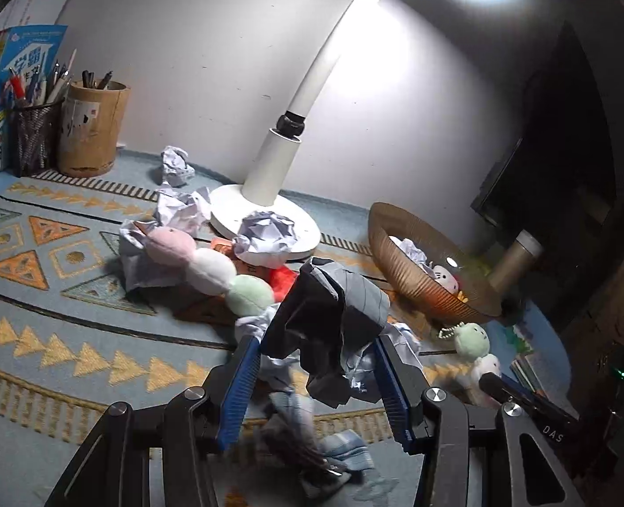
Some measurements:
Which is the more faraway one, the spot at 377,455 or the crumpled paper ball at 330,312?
spot at 377,455
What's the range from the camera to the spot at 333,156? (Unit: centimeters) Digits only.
43.6
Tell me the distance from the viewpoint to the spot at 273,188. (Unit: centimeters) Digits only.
36.0
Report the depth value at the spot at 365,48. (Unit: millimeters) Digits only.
328
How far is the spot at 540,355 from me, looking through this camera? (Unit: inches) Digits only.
16.4
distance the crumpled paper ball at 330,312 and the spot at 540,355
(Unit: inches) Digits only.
24.8
